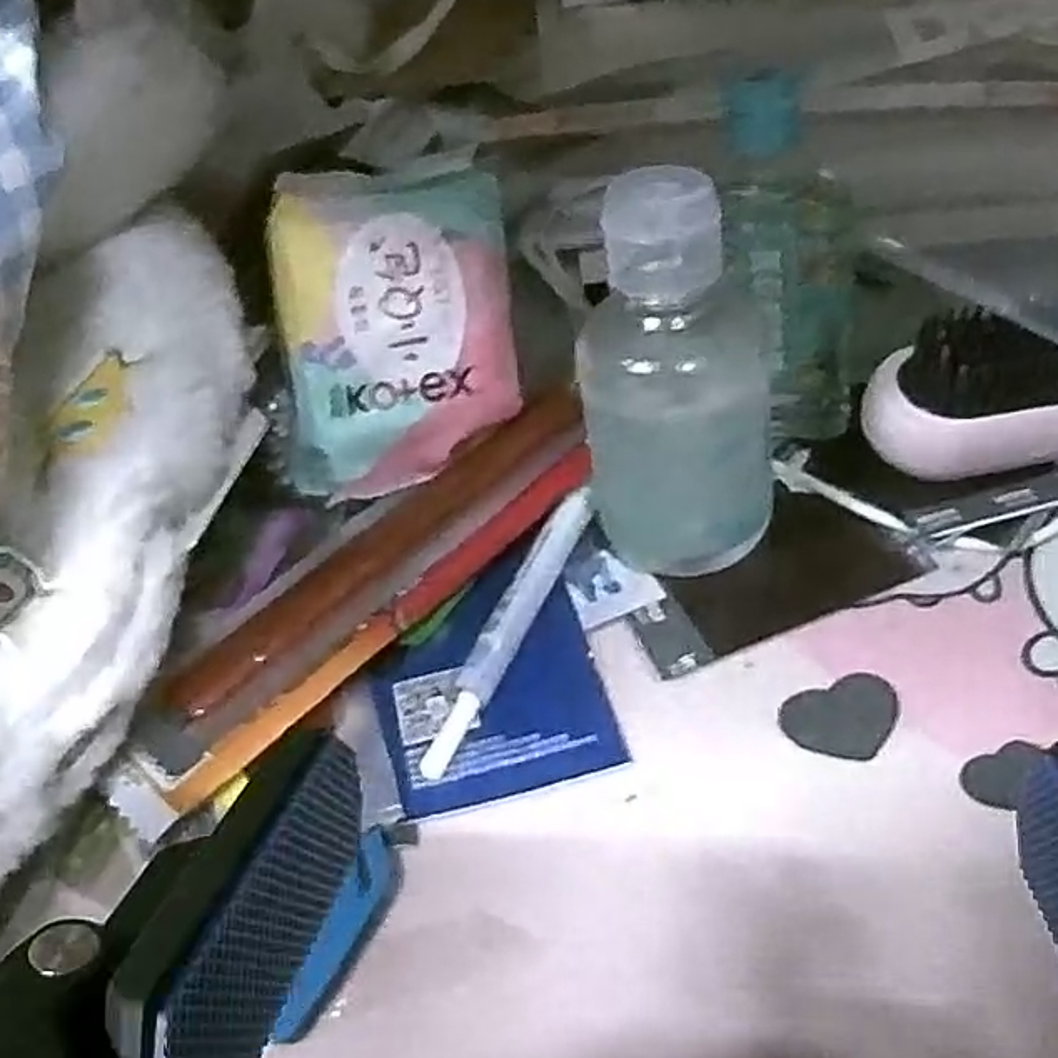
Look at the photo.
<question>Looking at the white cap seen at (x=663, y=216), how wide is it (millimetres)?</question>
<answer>27 mm</answer>
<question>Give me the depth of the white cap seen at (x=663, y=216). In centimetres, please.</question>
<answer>22.5 cm</answer>
